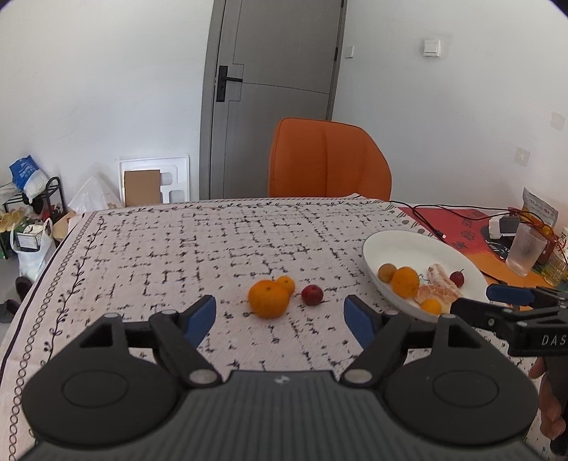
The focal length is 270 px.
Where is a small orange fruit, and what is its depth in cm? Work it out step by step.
Location: (269, 298)
Edges: (248, 299), (289, 299)
Size in pixels = 289 - 248 = 41 px
True size: about 4.2 cm
Depth = focal length * true size / size in pixels = 270 * 4.2 / 41 = 27.7 cm
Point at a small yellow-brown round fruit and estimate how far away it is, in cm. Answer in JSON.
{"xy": [389, 269], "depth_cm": 32.9}
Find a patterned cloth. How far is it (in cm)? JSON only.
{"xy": [137, 263], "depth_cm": 31.6}
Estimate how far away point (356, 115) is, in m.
1.458
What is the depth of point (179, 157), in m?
1.526
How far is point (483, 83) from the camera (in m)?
0.647
